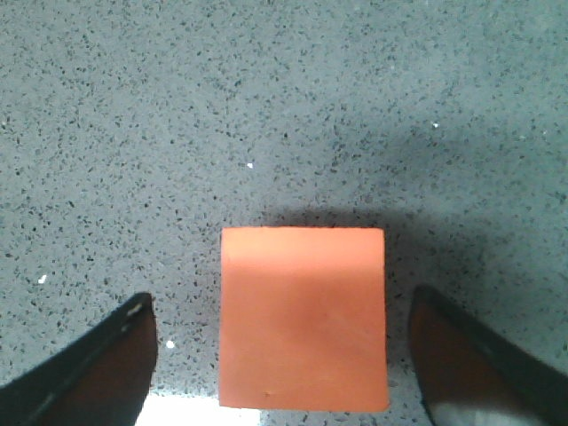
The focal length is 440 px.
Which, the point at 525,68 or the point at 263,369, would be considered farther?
the point at 525,68

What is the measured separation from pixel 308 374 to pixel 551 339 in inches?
5.18

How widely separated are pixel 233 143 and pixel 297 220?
0.175 ft

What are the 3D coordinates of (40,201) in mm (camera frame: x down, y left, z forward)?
(-1, 123, 226)

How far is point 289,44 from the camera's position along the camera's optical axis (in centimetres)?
24.3

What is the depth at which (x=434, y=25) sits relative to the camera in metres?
0.244

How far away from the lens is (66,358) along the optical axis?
82 millimetres

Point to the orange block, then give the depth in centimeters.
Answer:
[303,316], 15.4 centimeters

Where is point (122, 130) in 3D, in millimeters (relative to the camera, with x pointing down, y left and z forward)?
(-39, 85, 234)

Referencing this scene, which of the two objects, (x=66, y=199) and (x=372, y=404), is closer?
(x=372, y=404)

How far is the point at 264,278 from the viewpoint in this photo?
0.156 m

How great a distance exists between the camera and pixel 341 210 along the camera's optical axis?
223 millimetres

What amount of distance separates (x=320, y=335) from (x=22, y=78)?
0.212 metres

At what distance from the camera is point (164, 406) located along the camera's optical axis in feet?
0.672

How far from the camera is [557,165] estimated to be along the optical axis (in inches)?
8.88

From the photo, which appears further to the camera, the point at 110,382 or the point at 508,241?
the point at 508,241

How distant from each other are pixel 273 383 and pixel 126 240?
0.112 m

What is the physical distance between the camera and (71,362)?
8.0 centimetres
